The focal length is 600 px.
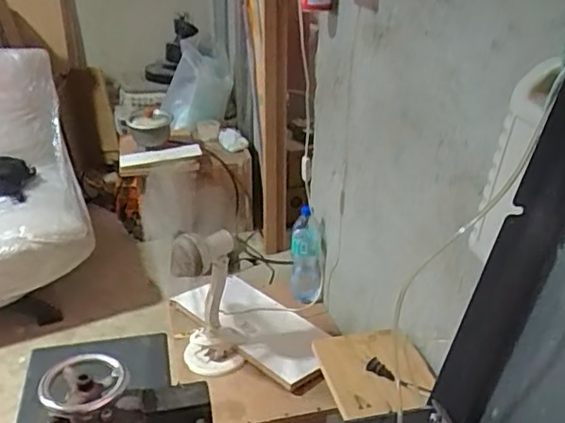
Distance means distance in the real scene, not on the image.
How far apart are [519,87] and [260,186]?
2158 millimetres

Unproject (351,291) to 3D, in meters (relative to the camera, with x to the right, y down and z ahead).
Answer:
(0.159, 0.183, 1.379)

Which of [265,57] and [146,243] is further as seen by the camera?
[146,243]

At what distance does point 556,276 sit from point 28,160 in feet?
7.088

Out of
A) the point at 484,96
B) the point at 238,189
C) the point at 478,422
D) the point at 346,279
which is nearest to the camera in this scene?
the point at 478,422

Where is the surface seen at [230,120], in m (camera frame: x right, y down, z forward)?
(-0.248, -0.431, 2.850)

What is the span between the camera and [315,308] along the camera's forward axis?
1587 millimetres

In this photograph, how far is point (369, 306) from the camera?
1357 mm

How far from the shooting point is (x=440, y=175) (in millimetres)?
939

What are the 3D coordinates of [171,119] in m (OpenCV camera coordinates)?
(-0.471, -0.391, 2.559)

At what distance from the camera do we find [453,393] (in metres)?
0.541

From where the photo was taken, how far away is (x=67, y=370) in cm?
53.1

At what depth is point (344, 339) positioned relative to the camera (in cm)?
112.9

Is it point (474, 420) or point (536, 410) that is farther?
point (474, 420)

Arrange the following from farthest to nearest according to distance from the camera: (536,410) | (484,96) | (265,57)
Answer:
(265,57)
(484,96)
(536,410)

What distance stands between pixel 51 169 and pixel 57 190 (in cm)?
14.0

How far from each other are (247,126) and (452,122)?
1895 millimetres

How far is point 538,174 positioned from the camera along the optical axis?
47.1cm

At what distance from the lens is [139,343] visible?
93.0cm

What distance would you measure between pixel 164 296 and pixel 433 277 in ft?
4.859

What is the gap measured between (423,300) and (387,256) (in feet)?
0.686

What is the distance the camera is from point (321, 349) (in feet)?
3.785

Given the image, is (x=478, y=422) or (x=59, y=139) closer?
(x=478, y=422)
